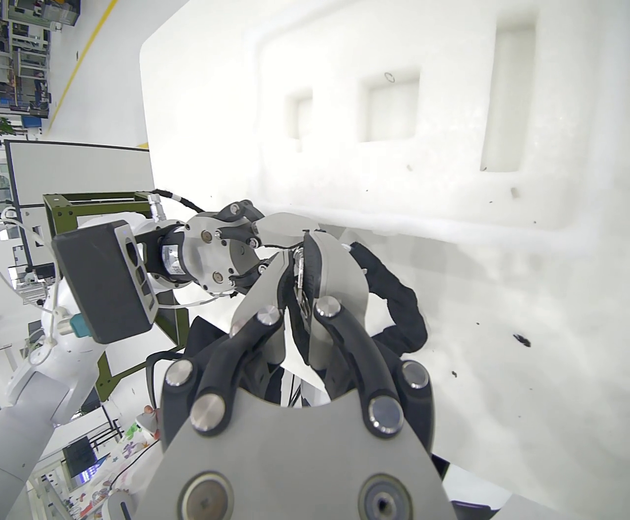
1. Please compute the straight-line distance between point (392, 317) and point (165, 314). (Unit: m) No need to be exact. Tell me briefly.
distance from point (392, 317) to point (165, 314) is roughly 1.24 m
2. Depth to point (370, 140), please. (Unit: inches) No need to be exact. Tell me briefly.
Looking through the camera, point (370, 140) is about 8 in away.
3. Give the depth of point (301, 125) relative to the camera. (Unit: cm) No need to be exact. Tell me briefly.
Relative to the camera, point (301, 125) sits at a depth of 26 cm.
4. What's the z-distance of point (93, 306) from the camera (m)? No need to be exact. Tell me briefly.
The estimated depth of point (93, 306) from the camera is 0.13 m.
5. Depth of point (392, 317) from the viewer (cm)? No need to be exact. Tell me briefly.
Seen from the camera, point (392, 317) lies at a depth of 24 cm.
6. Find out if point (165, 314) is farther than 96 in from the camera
No.
